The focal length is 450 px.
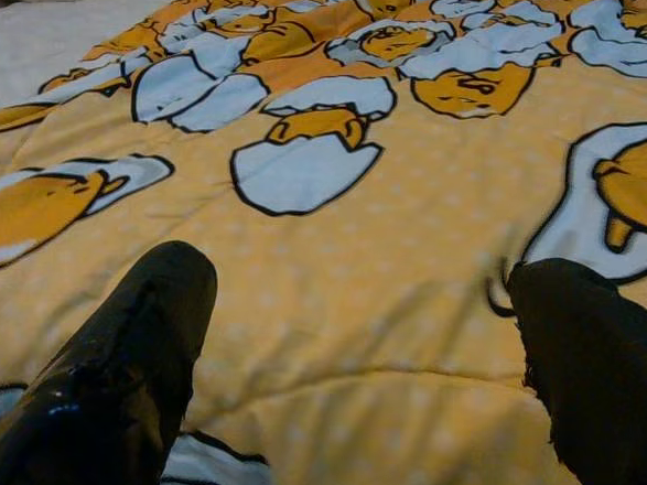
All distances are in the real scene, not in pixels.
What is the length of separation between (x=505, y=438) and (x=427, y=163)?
21.0 centimetres

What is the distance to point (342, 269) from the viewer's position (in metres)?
0.288

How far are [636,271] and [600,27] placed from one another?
0.432m

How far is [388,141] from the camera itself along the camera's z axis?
1.299 feet

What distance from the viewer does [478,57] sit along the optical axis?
514mm

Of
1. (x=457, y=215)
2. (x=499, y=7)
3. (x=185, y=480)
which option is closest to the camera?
(x=185, y=480)

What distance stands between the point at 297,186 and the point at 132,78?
315 millimetres

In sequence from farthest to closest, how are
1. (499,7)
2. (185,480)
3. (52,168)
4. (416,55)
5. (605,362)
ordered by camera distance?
(499,7) → (416,55) → (52,168) → (185,480) → (605,362)

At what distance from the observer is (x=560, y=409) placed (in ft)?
0.268

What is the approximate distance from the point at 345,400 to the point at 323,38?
572 mm

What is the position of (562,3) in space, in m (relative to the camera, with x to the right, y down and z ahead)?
(0.347, -0.347, 0.637)

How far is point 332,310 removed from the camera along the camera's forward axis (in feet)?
0.872

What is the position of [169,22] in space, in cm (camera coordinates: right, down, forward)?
(-30.5, -43.3, 87.4)

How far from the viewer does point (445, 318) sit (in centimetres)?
25.7

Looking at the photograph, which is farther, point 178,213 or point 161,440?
point 178,213

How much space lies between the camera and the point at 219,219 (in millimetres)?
341

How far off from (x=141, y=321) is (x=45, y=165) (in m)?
0.446

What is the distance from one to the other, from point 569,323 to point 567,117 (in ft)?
1.185

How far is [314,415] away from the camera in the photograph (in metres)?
0.247

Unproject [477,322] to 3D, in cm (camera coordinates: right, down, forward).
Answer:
(8.8, 4.6, 25.5)

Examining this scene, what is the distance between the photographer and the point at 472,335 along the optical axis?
0.825 feet

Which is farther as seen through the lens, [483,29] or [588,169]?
[483,29]

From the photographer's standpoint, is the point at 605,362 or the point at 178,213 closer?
the point at 605,362
